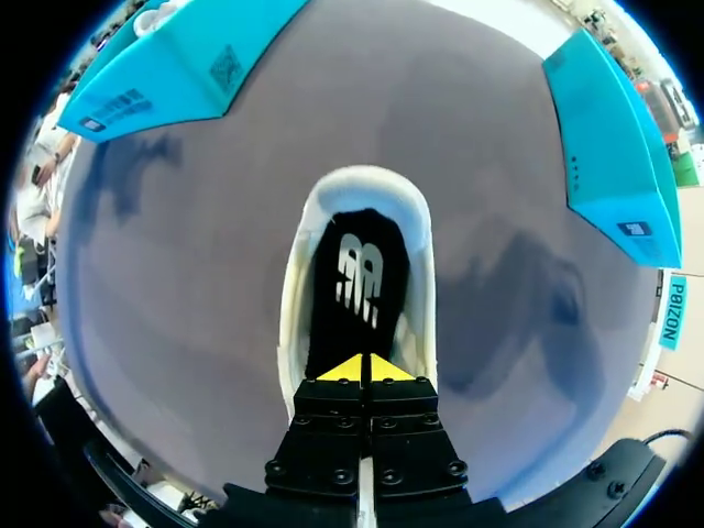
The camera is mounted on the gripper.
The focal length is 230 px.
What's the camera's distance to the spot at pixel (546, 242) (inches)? 7.9 inches, roughly.
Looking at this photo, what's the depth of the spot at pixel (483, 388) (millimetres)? Close to 206 millimetres.
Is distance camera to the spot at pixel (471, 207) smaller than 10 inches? Yes
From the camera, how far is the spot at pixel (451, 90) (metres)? 0.182 metres or so.
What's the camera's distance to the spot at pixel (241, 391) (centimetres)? About 18.7 centimetres from the camera.
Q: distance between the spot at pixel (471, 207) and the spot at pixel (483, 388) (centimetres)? approx 18.9 centimetres
